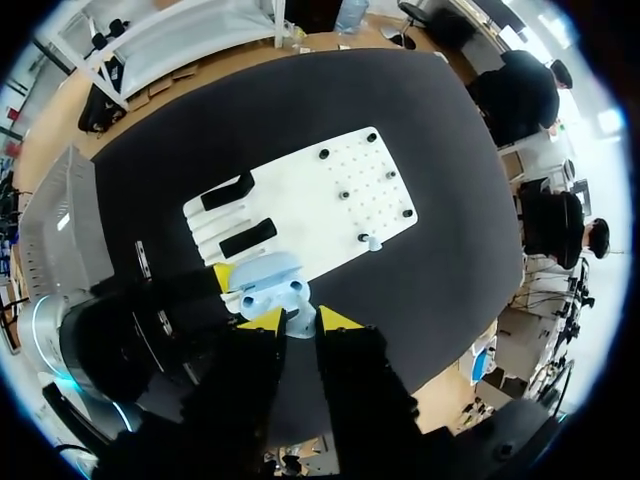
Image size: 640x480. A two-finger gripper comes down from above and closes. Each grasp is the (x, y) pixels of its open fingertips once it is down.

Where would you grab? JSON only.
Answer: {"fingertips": [[224, 179], [237, 210]]}

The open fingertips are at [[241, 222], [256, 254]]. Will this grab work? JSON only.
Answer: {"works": true}

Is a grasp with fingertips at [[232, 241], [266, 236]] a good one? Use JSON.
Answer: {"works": false, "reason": "too_narrow"}

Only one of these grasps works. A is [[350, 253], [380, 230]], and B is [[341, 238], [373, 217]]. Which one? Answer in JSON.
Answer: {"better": "A", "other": "misses"}

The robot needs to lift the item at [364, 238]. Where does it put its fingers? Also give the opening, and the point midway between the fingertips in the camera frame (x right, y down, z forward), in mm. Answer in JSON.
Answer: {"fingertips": [[355, 249], [375, 233]], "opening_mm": 34, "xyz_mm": [76, 11, 268]}

